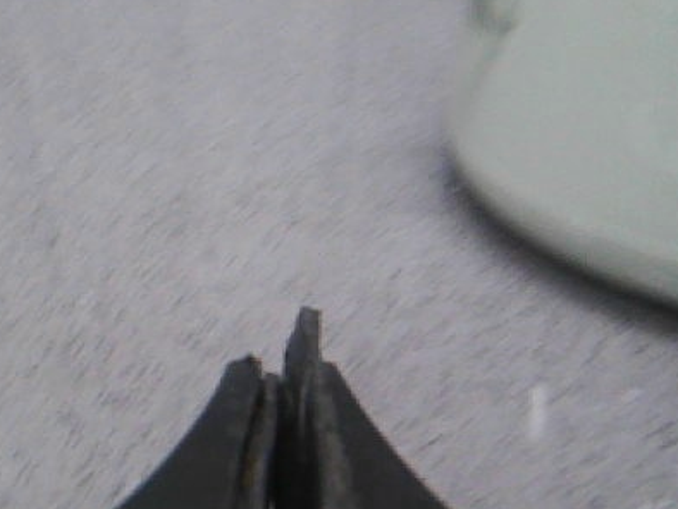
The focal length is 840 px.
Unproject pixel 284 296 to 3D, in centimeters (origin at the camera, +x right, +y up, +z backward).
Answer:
(-2.1, -1.6, -32.3)

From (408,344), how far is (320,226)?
0.09 metres

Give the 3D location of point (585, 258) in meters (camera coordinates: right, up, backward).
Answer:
(0.092, -0.001, -0.322)

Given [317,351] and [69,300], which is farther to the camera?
[69,300]

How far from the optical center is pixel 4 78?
508 millimetres

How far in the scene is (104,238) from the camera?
353mm

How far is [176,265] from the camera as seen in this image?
1.104ft

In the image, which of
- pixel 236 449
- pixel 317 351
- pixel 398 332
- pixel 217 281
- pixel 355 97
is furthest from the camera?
pixel 355 97

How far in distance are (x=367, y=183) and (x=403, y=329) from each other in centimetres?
12.0

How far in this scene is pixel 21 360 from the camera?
11.05 inches

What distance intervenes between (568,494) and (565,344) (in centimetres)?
7.2

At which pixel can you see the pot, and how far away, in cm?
(635, 147), 28.8 cm

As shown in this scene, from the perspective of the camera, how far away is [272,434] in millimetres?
104

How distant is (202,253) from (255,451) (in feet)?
0.84

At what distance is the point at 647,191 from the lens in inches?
11.46

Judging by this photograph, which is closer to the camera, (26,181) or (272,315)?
(272,315)

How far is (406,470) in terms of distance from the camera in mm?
86

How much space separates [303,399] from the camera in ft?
0.35
